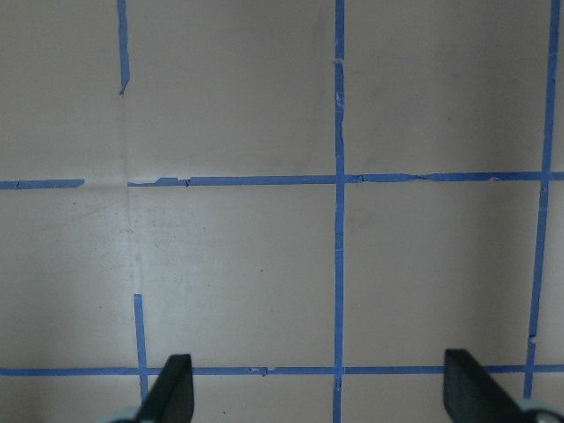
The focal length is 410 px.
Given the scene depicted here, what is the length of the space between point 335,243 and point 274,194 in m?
0.093

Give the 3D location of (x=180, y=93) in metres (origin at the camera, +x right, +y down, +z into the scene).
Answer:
(-0.114, -0.133, 0.466)

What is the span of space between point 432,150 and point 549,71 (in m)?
0.151

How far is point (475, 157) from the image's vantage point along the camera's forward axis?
469mm

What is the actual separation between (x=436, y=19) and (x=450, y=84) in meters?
0.072

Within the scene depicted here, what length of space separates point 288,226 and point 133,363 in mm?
260

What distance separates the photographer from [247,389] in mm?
518

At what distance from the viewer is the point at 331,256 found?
0.490 metres

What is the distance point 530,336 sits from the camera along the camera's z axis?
0.502 meters

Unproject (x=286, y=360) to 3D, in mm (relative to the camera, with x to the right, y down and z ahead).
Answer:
(5, 185, 512)

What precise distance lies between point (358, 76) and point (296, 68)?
6.9cm

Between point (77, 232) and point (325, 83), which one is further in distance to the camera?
point (77, 232)

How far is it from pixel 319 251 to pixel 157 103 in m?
0.253

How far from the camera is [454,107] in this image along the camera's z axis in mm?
461

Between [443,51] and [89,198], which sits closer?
[443,51]

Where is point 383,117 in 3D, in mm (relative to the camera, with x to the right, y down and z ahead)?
(114, -106, 465)

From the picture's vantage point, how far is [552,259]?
486 millimetres

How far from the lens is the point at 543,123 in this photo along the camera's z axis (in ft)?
1.515

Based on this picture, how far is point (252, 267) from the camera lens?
1.622 ft

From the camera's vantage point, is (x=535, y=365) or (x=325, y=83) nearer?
(x=325, y=83)

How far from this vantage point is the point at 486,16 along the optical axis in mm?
445
